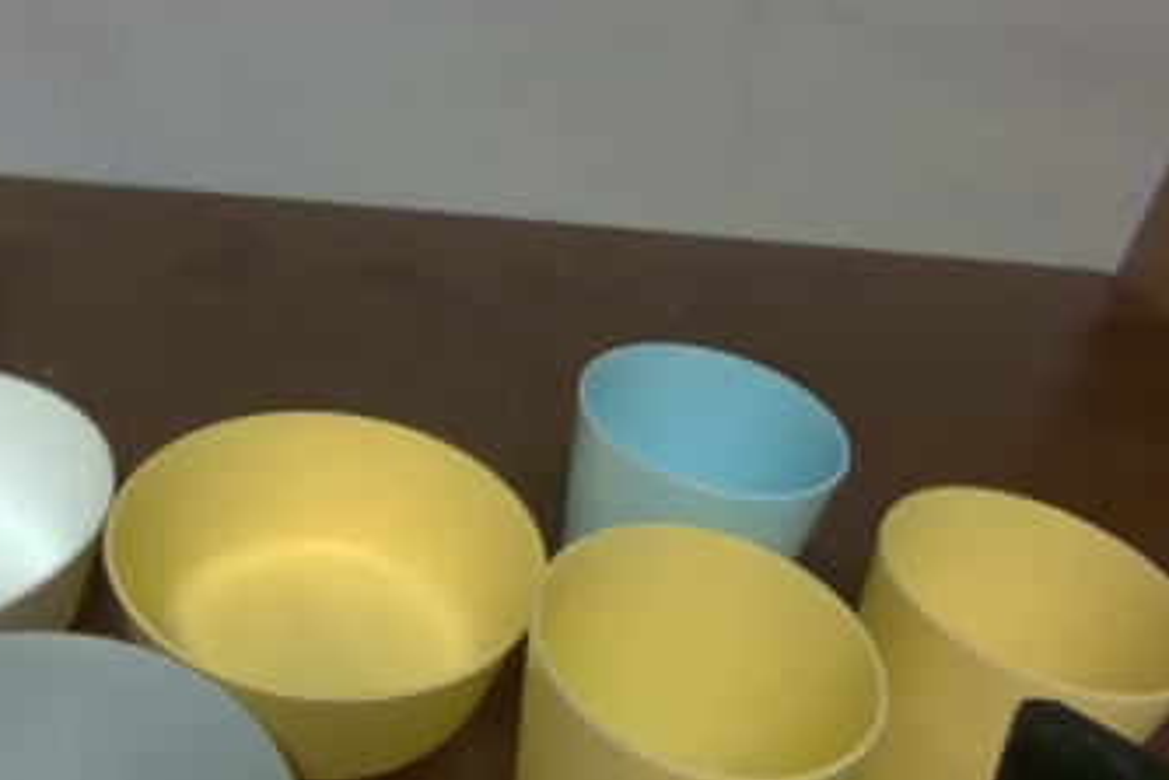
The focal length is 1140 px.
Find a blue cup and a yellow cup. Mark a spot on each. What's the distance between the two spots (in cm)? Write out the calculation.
Blue cup: pixel (712, 445), depth ~ 35.3 cm
Yellow cup: pixel (705, 687), depth ~ 28.2 cm
Difference in the image plane ~ 5.8 cm
Depth difference = 35.3 - 28.2 = 7.1 cm
Straight-line distance = sqrt(difference in the image plane**2 + depth difference**2) = sqrt(5.8**2 + 7.1**2) = 9.2 cm
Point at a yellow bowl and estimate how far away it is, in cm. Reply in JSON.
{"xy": [323, 550], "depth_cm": 36.6}
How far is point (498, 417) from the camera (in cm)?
45.7
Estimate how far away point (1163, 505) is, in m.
0.47
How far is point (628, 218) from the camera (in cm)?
63.0
